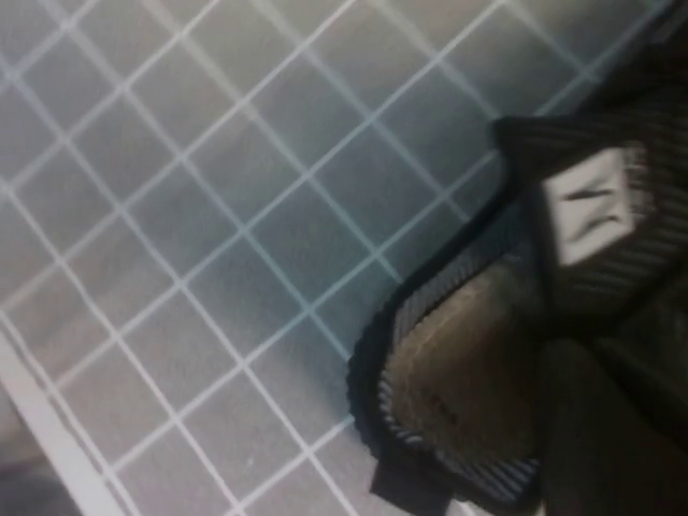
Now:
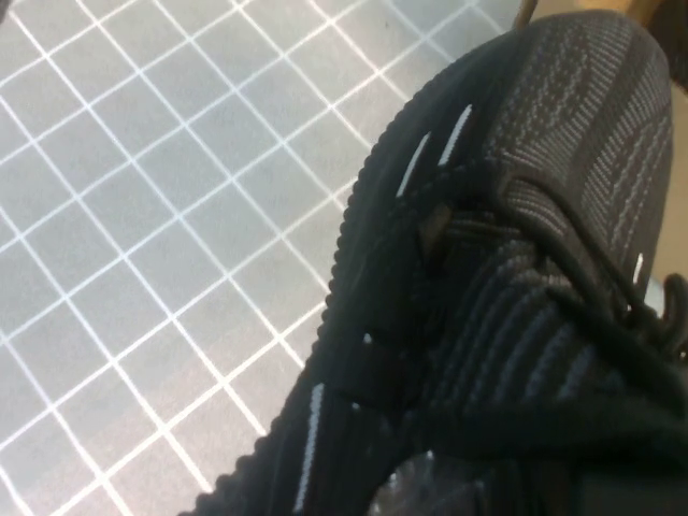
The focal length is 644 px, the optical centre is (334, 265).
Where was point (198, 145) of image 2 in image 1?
out of view
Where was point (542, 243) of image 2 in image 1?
moved
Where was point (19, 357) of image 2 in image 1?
[80, 151]
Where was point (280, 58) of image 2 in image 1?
out of view
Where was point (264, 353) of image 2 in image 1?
[357, 134]
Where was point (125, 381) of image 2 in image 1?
[196, 173]
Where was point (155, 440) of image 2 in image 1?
[234, 239]
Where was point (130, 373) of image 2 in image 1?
[202, 165]
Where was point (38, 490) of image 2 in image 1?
[113, 295]
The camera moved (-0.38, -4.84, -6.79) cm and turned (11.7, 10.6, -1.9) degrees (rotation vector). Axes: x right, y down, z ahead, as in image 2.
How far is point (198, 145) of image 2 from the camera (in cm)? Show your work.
In image 1: out of view, so can't triangulate
Estimated depth ≈ 39.7 cm
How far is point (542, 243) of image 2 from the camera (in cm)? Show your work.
In image 1: it moved, so can't triangulate
Estimated depth ≈ 12.9 cm
